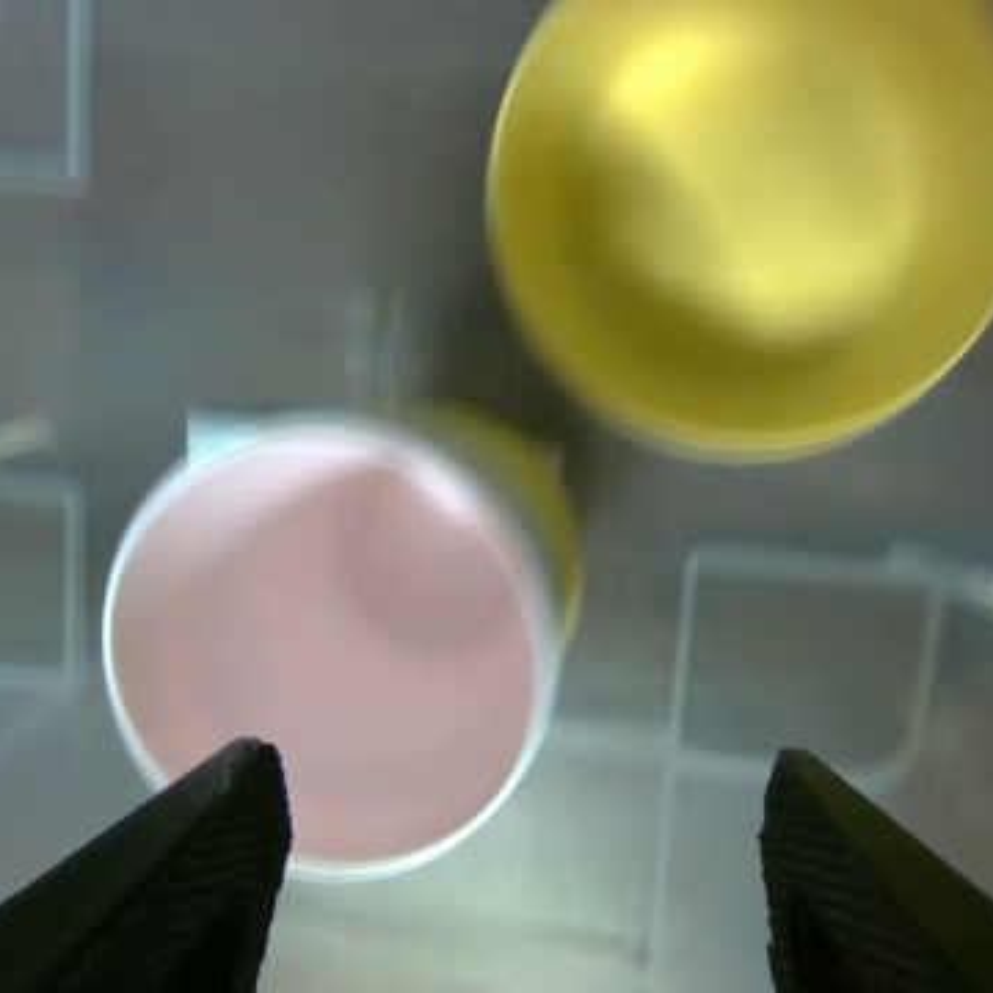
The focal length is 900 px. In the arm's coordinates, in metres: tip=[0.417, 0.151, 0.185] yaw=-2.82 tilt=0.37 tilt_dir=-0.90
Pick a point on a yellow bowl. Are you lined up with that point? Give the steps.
Yellow bowl: pixel (770, 177)
Where the gripper would land: (594, 553)
Error right in the image ~ 0.047 m
Error up in the image ~ 0.106 m
Image right, in the arm's axes = (cos(yaw), sin(yaw)) = (cos(-2.82), sin(-2.82)) = (-0.949, -0.316)
Image up, in the arm's axes = (-sin(yaw), cos(yaw)) = (0.316, -0.949)
Move = error right * image right + error up * image up = 0.047 * (-0.949, -0.316) + 0.106 * (0.316, -0.949) = (-0.011, -0.115) m
New position = tip + move = (0.417, 0.151) + (-0.011, -0.115) = (0.406, 0.036) m
Distance to move = sqrt((-0.011)**2 + (-0.115)**2) = 0.116 m
Lined up (within 0.02 m)? 0.116 >= 0.02, so no
